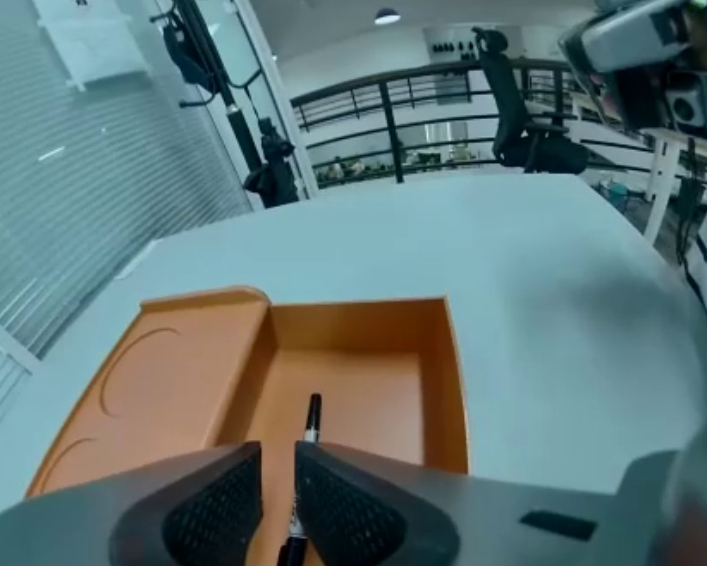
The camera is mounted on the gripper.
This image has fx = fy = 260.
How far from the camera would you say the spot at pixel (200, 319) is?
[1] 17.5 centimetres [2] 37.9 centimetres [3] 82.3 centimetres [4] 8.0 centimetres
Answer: 1
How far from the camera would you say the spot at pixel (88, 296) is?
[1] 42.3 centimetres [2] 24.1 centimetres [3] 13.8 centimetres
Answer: 1
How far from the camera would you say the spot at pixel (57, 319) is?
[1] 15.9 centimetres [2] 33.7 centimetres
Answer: 2
